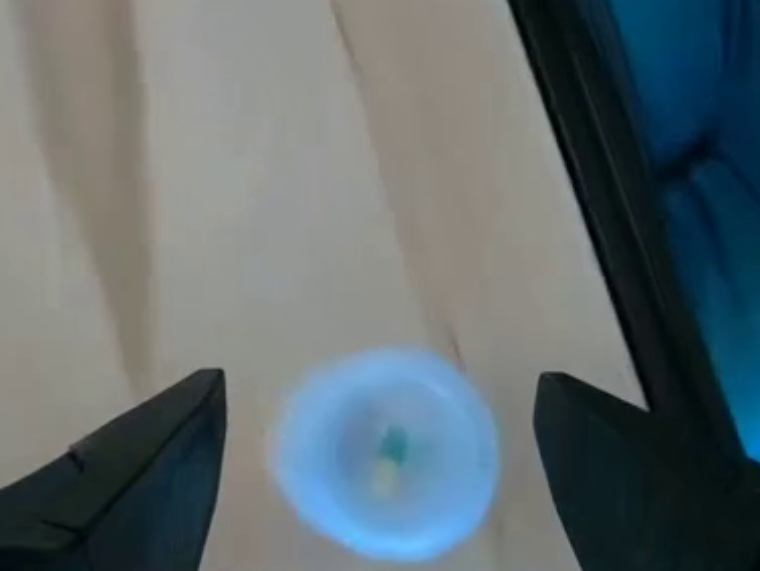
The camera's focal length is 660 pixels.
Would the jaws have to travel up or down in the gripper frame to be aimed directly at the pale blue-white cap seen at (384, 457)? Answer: down
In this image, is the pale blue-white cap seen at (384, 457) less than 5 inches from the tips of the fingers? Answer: yes
